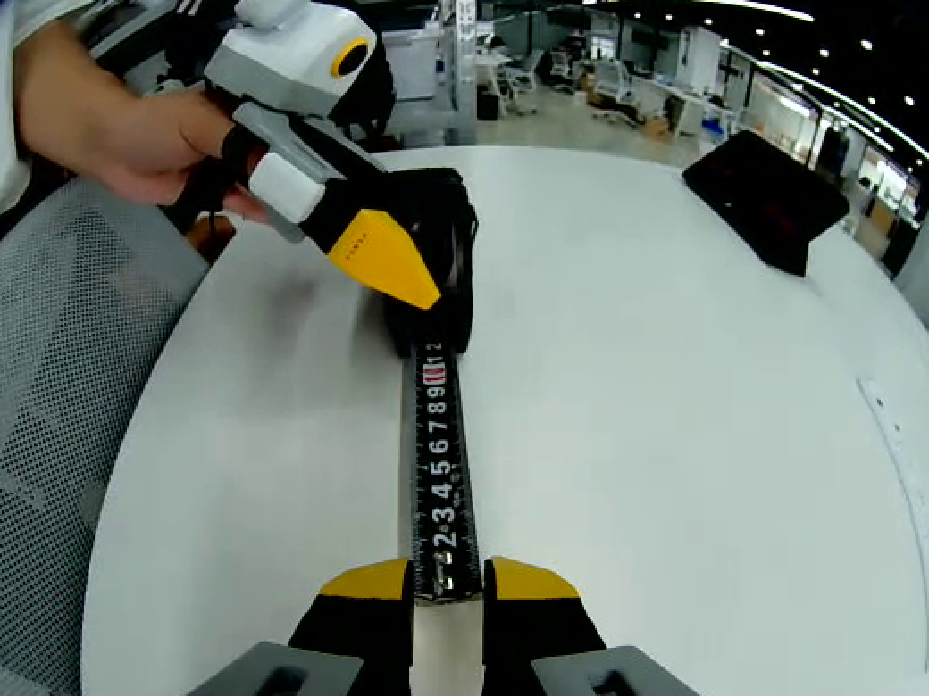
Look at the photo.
Width-wise, the tape measure comes in at 1.9 centimeters.
The tape measure sits 12.2 centimeters from the camera.
